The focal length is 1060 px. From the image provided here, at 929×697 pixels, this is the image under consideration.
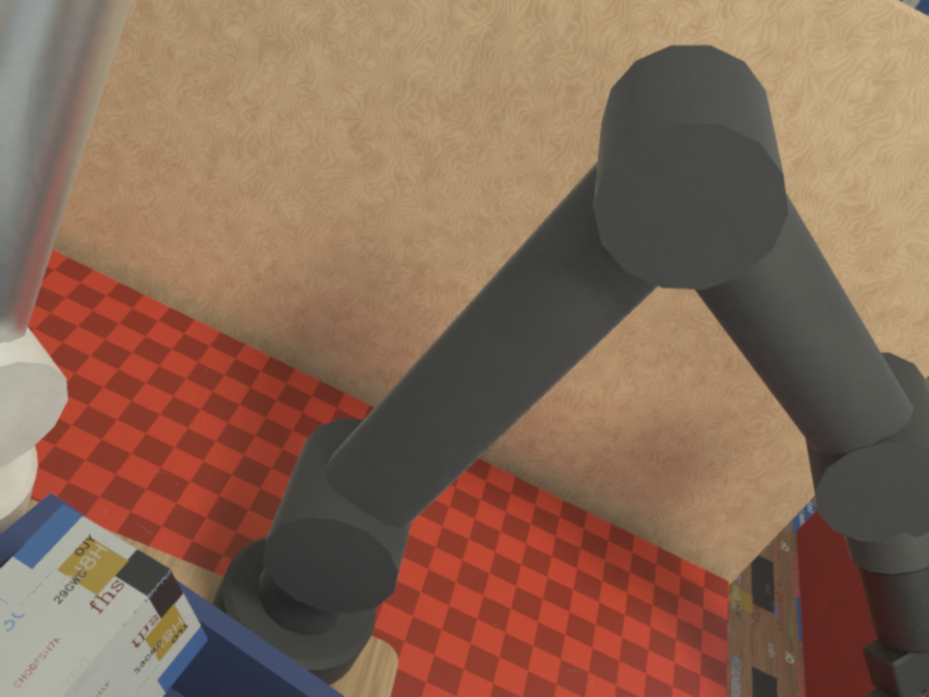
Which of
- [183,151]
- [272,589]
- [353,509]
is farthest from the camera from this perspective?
[183,151]

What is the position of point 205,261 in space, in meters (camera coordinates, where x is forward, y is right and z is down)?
(0.870, -0.212, -0.071)

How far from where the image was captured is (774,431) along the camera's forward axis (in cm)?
84.3

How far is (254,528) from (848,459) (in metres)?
0.40

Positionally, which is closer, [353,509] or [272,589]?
[353,509]

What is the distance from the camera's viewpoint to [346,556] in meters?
0.59

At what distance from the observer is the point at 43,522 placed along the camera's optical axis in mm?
601

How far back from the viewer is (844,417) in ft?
1.86

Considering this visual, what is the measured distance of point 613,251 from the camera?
0.45m

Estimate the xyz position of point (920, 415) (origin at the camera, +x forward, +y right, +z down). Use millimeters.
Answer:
(605, 260, 38)

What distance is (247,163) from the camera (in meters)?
0.81

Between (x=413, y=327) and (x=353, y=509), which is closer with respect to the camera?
(x=353, y=509)

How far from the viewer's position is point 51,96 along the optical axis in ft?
1.56

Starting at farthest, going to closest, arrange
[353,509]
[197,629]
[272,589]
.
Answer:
[272,589] → [353,509] → [197,629]

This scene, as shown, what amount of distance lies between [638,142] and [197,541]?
450 millimetres

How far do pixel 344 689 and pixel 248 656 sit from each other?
0.12 metres

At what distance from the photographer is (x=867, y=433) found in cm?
57.8

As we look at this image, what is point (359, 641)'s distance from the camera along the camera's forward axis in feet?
2.23

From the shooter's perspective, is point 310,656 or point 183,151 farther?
point 183,151

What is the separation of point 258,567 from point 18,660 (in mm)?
249

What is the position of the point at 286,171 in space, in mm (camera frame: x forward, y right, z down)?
(806, -135, -134)

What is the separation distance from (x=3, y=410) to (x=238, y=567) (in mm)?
180

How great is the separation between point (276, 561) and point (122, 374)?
0.28 metres
